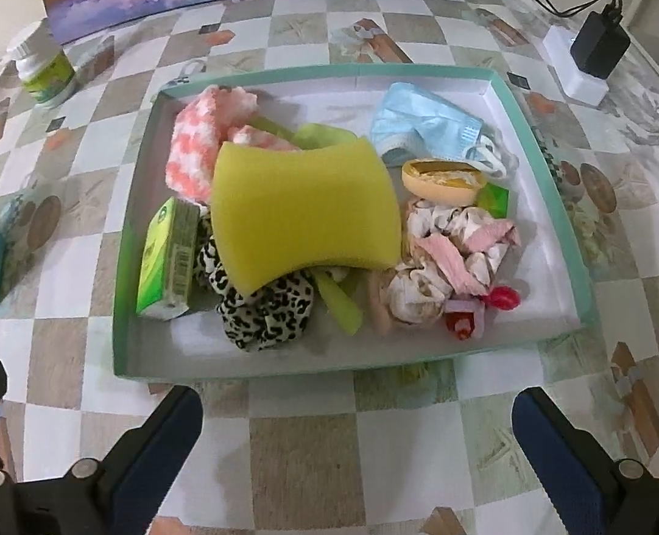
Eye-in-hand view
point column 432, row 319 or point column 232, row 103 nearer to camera Point column 432, row 319
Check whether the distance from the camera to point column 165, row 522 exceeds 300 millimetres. No
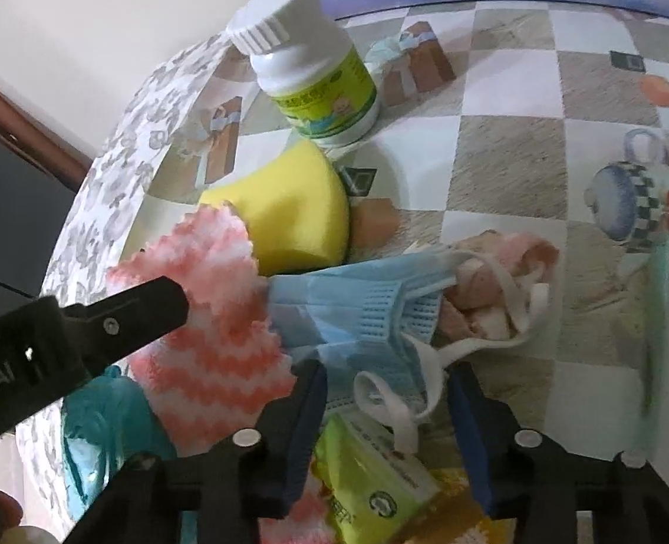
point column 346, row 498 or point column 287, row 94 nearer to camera Point column 346, row 498
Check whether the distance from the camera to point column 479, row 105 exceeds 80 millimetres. Yes
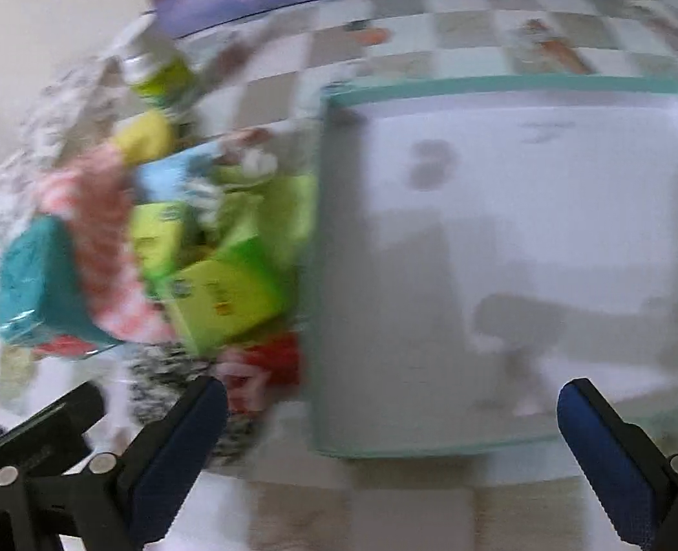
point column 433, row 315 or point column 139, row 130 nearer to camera Point column 433, row 315
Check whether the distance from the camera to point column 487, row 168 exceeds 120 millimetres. Yes
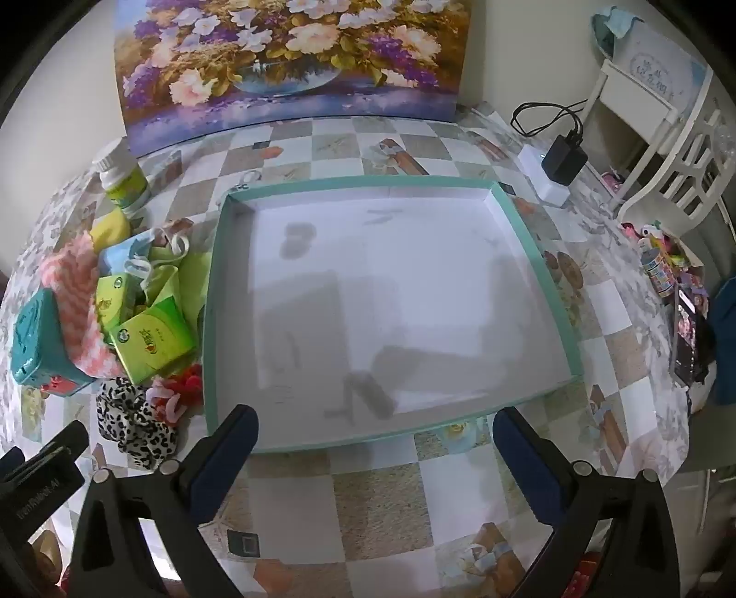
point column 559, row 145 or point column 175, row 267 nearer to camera Point column 175, row 267
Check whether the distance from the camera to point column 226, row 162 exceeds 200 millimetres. Yes
